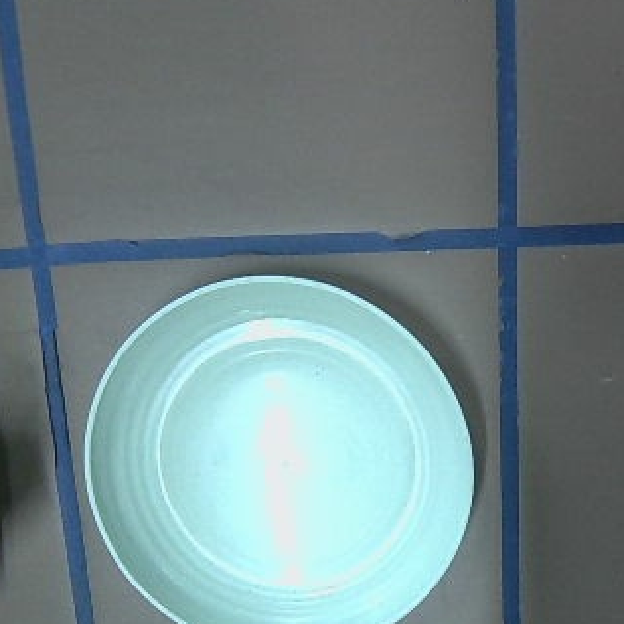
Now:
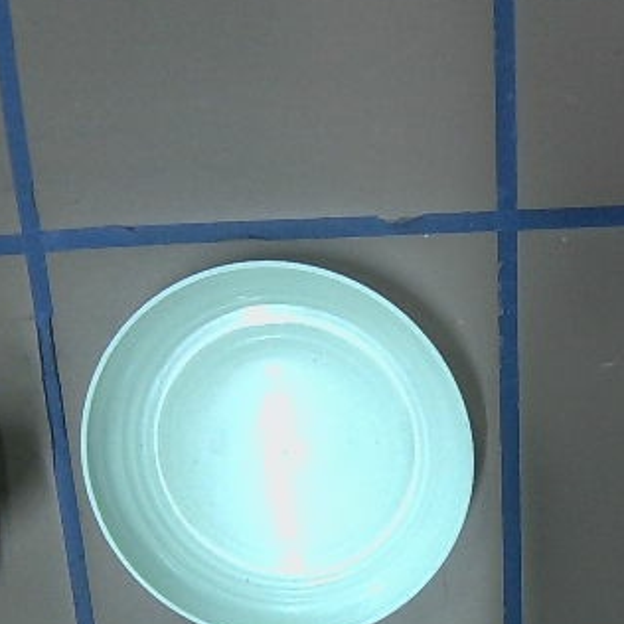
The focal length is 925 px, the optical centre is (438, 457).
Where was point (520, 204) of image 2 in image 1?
[520, 221]
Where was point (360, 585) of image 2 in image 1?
[360, 597]
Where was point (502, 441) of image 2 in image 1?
[502, 455]
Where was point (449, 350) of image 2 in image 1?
[449, 365]
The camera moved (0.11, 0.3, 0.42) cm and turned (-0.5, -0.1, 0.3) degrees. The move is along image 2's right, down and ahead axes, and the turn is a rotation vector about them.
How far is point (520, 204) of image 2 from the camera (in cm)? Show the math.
Same point in image 1: (520, 221)
Lens distortion: small
With the camera's turn undone = (520, 221) rotated by (0.5, 0.1, -0.3) degrees = (521, 212)
Disparity in y = 212 - 204 = 8 px, too small to triangulate
Estimated depth: about 45.3 cm
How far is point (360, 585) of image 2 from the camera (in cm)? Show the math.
Same point in image 1: (360, 597)
Lens distortion: small
With the camera's turn undone = (360, 597) rotated by (0.5, 0.1, -0.3) degrees = (362, 589)
Disparity in y = 589 - 585 = 4 px, too small to triangulate
Estimated depth: about 49.1 cm
